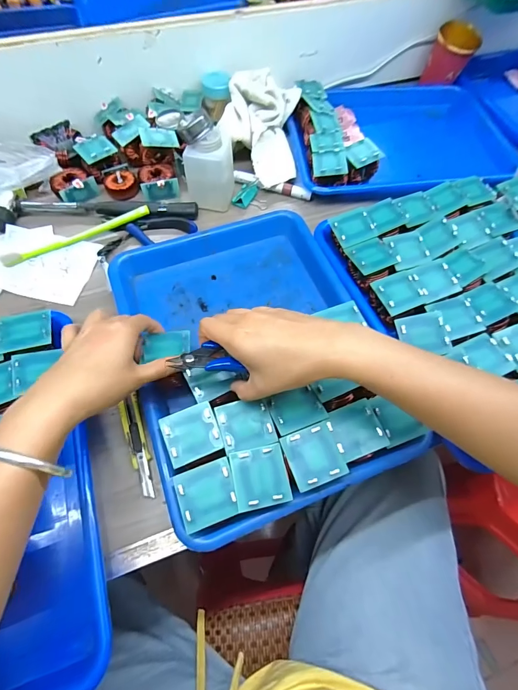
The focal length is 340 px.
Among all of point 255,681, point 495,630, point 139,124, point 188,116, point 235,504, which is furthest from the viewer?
point 495,630

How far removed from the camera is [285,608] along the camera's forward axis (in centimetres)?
47.1

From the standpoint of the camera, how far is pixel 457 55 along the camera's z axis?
0.593 meters

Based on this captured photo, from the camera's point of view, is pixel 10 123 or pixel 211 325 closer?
pixel 211 325

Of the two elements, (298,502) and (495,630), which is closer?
(298,502)

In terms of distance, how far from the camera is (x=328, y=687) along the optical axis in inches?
12.86

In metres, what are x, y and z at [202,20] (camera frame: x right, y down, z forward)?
(-0.081, -0.464, 0.491)

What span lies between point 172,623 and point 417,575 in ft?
1.087

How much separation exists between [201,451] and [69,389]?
0.116 meters

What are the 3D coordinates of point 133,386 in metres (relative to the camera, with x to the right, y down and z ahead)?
(-0.105, 0.035, 0.287)

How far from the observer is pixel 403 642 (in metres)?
0.366

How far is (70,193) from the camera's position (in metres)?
0.472

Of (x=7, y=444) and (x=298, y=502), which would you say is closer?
(x=7, y=444)

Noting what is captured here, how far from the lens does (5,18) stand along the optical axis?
666mm

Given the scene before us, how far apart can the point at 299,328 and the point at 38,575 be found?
1.002 ft

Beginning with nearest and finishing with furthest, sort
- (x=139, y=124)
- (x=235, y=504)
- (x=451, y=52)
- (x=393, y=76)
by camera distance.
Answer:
(x=235, y=504), (x=139, y=124), (x=451, y=52), (x=393, y=76)

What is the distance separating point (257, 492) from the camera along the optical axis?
0.915 ft

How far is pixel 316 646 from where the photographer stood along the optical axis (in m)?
0.390

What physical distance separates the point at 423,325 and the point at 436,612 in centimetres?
32.5

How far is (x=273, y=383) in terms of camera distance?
0.268 m

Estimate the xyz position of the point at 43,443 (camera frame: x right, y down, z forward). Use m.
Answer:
(-0.141, 0.064, 0.224)

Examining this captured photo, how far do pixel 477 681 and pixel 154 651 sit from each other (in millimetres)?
378

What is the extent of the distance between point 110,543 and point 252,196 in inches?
17.91
